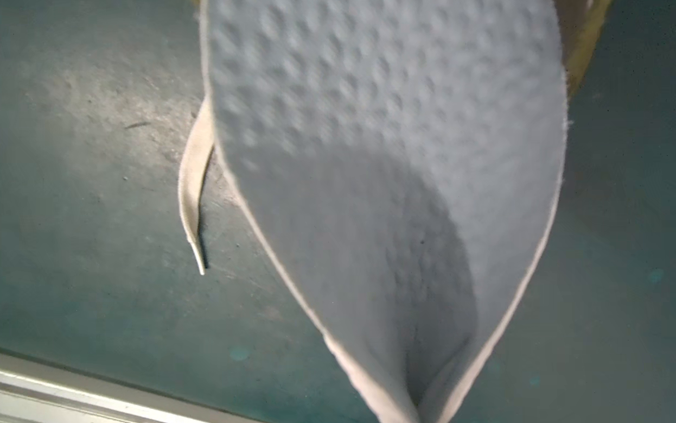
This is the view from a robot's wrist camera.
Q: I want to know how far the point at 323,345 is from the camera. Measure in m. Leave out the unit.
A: 0.233
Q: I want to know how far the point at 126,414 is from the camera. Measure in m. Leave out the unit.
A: 0.268
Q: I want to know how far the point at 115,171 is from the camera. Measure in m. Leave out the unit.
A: 0.197
